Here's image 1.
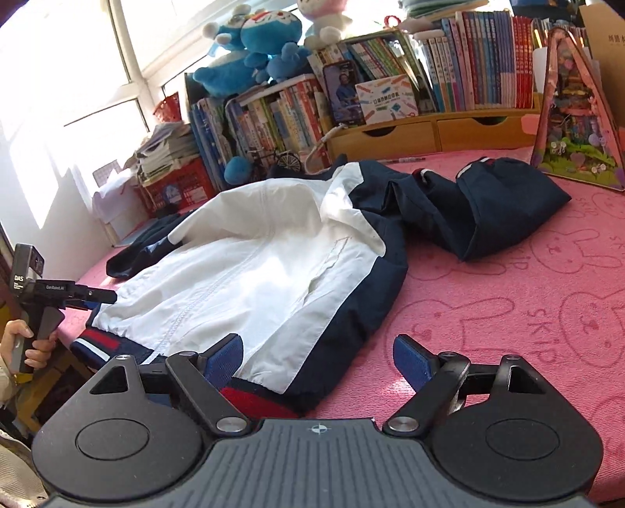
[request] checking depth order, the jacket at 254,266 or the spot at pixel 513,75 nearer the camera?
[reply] the jacket at 254,266
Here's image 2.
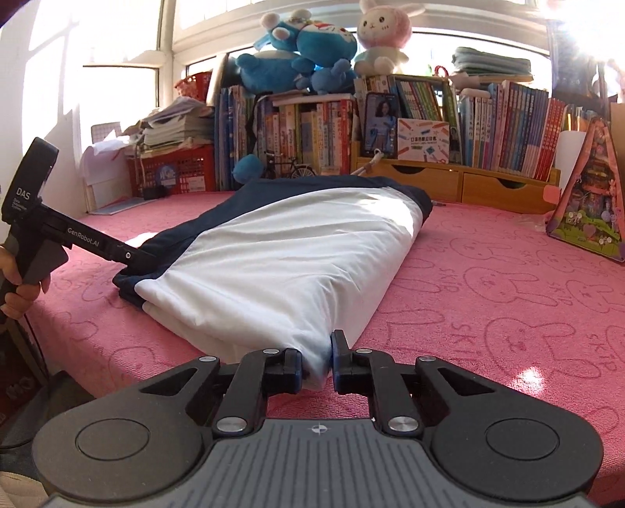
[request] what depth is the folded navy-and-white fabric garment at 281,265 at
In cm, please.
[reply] 18.6 cm
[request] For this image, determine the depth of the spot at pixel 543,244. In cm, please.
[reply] 37.2 cm
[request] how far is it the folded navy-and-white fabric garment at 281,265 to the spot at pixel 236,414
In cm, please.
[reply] 13.1 cm
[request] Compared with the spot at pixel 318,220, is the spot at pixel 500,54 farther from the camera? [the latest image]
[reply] yes
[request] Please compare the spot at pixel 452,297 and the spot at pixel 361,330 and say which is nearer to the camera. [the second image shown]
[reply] the spot at pixel 361,330
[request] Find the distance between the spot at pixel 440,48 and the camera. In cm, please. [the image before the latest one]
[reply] 42.3 cm
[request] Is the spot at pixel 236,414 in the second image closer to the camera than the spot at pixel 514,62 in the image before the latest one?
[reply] yes
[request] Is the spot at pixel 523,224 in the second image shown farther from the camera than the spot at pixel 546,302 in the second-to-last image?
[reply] yes
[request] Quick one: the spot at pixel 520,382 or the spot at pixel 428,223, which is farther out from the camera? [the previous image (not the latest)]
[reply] the spot at pixel 428,223
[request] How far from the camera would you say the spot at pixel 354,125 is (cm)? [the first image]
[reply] 60.3 cm
